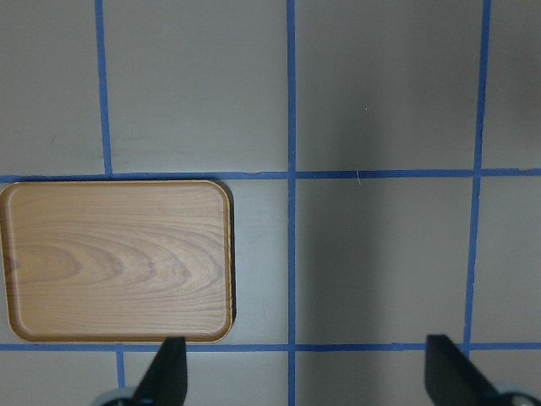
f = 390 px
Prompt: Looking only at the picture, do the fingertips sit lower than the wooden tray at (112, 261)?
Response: Yes

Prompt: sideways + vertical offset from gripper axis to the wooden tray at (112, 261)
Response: Left by 232 millimeters, down by 60 millimeters

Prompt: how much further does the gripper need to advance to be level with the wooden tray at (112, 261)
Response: Around 370 millimeters

